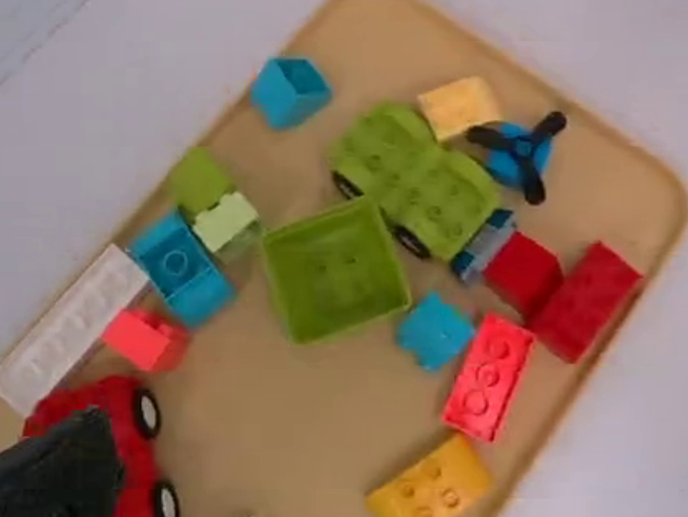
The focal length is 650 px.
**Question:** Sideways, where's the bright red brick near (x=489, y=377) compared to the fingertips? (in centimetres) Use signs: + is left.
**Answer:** -3.3

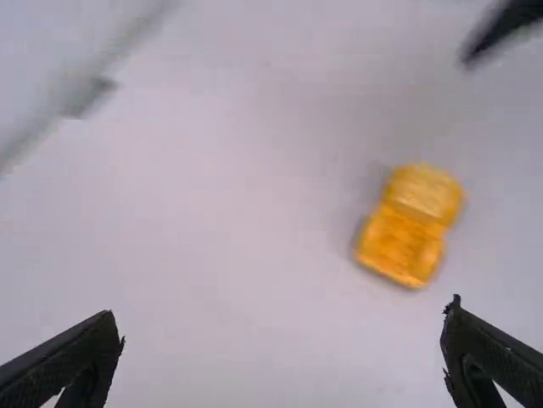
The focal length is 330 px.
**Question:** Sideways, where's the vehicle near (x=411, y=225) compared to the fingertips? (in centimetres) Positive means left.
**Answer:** -10.0

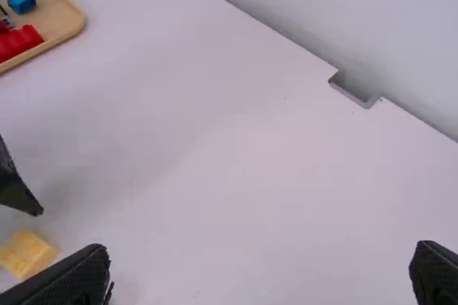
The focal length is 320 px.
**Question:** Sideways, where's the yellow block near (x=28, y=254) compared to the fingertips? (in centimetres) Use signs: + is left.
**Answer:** 20.8

